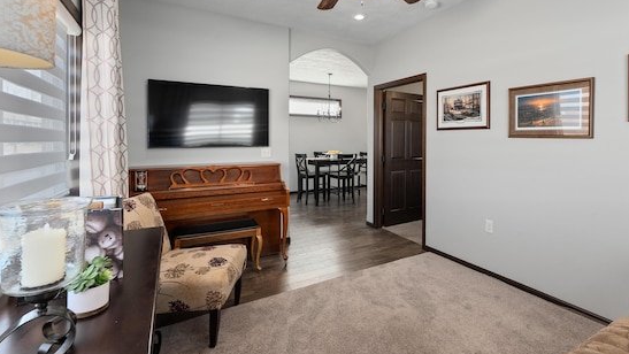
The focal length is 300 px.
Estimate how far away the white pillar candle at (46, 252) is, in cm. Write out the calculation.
Edges: (45, 224), (45, 286)
True span ≈ 15.3 cm
Span in pixels = 286 - 224 = 62 px
Distance from the camera = focal length × true span / span in pixels = 300 × 15.3 / 62 = 74.0 cm
